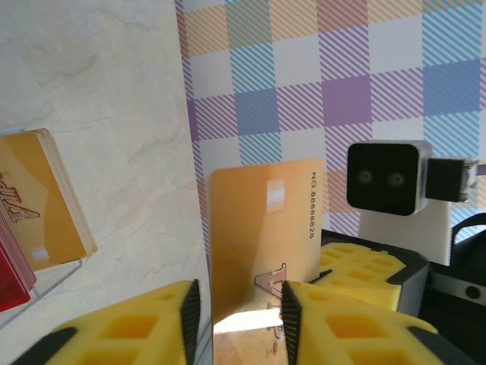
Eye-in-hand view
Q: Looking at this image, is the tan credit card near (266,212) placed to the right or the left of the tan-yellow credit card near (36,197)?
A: right
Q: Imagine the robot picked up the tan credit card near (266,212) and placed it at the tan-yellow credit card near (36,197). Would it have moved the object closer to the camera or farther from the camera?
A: farther
